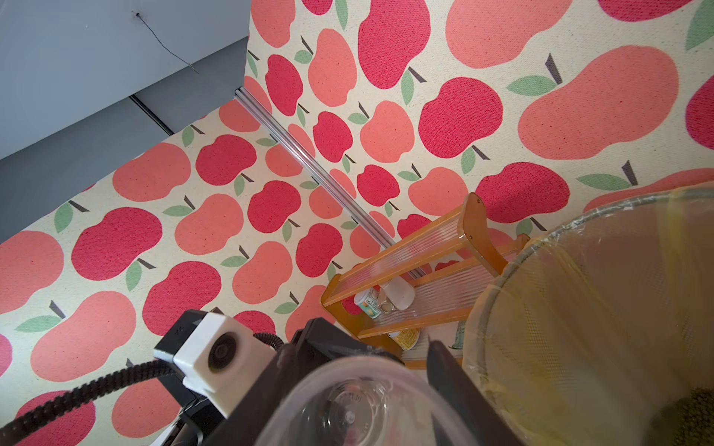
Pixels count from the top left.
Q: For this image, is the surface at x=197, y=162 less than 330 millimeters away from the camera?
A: No.
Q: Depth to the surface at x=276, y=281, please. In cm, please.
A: 79.5
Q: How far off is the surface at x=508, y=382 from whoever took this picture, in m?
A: 0.227
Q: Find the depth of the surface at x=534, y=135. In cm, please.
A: 45.5
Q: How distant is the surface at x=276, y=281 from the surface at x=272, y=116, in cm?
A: 54.9
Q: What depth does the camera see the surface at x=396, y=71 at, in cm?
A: 53.9
